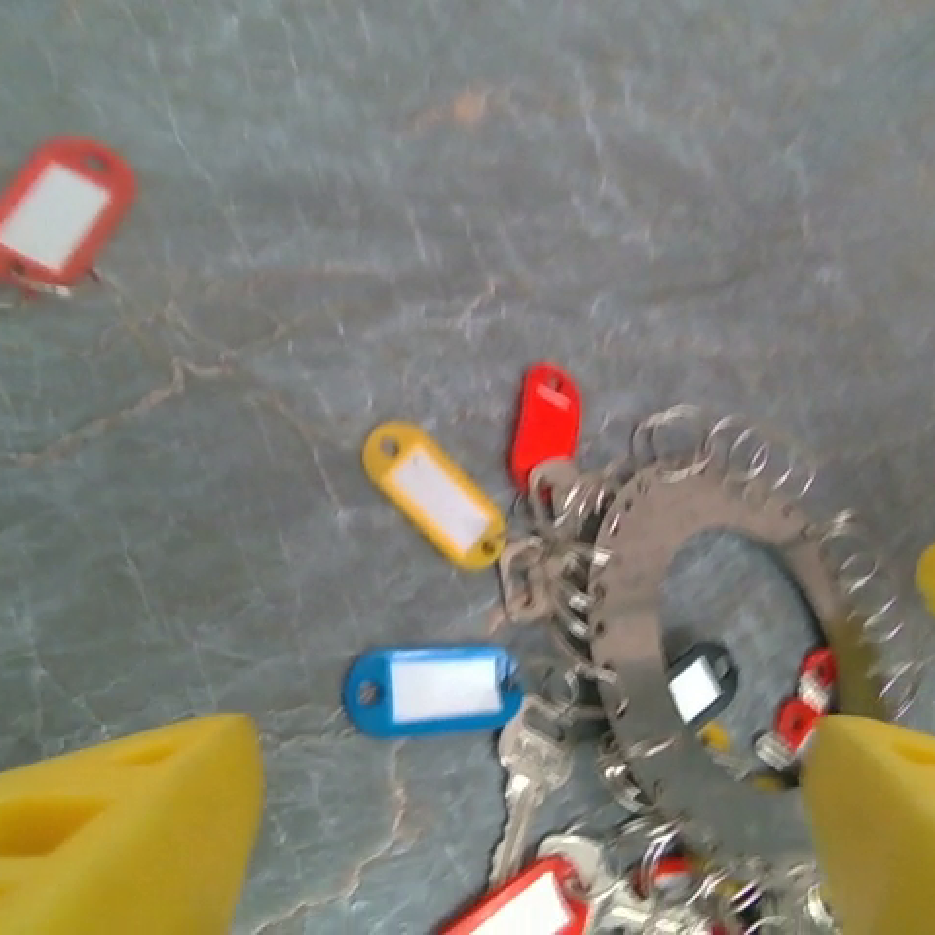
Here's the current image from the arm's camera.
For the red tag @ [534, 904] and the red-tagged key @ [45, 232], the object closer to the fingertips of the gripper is the red tag.
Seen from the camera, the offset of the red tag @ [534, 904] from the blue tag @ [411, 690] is 3.0 centimeters to the right, 5.3 centimeters down and 0.1 centimeters back.
